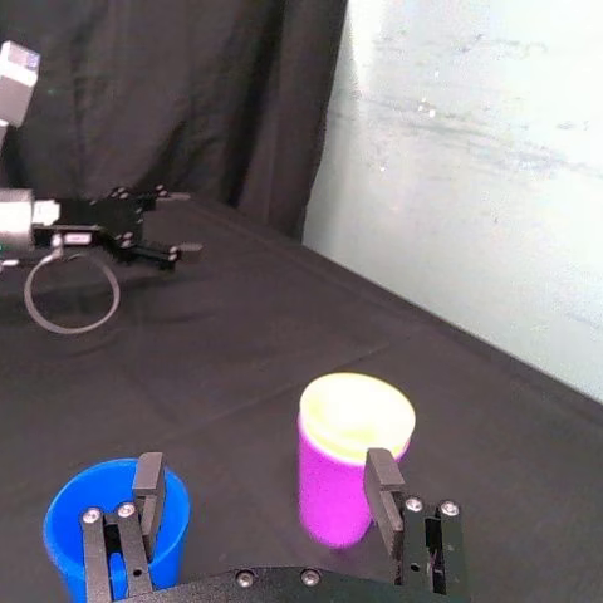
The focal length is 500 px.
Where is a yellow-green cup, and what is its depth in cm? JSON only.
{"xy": [354, 408], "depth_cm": 28.8}
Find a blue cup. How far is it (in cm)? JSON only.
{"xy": [81, 491], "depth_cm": 24.5}
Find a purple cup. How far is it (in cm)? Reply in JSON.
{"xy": [342, 484], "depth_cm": 26.7}
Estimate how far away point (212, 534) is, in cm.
31.0
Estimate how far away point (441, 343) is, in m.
0.521
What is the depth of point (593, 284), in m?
0.658
